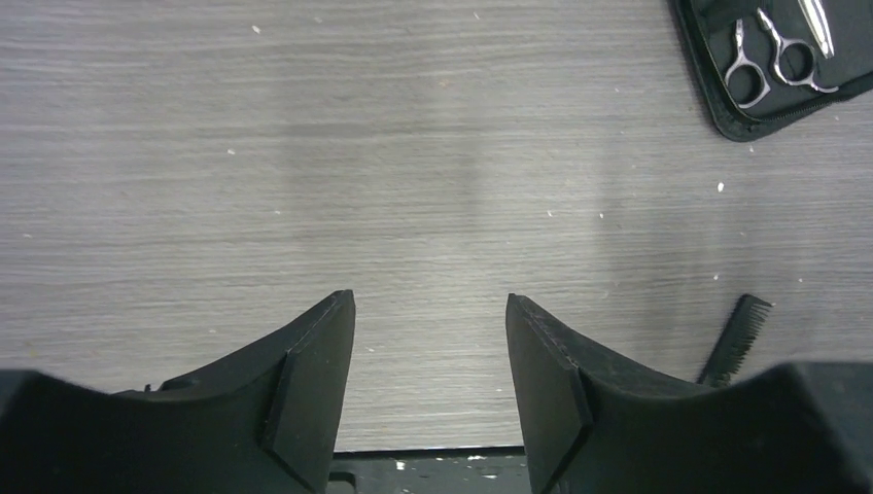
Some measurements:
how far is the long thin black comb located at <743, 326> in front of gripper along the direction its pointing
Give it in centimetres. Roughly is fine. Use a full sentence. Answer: The axial distance from the jaws to the long thin black comb located at <743, 326> is 8cm.
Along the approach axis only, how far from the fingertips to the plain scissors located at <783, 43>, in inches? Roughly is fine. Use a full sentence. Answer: The remaining forward travel before the fingers are even with the plain scissors located at <783, 43> is 7in.
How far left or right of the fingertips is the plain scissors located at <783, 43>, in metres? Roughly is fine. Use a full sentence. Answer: The side-to-side move that centers the gripper on the plain scissors located at <783, 43> is 0.21m right.
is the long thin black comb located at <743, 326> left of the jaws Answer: no
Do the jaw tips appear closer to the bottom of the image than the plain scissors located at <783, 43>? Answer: Yes.
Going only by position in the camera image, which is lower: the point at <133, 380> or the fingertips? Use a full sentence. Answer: The point at <133, 380> is lower in the camera image.
